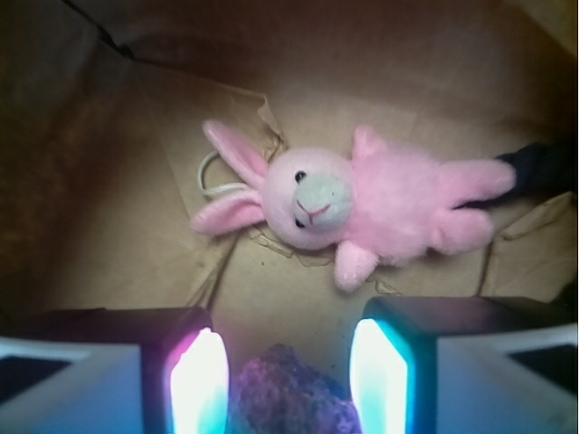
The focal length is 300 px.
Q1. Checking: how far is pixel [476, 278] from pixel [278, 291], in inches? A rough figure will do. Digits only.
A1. 3

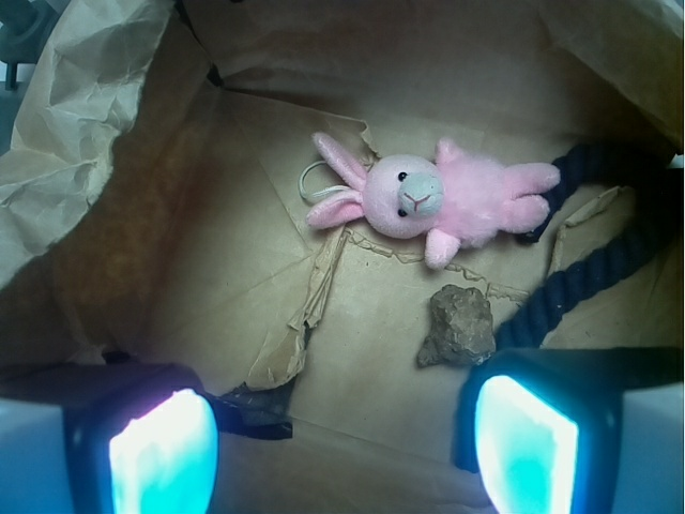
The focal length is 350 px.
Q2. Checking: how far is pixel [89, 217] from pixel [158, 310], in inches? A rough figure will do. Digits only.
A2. 2

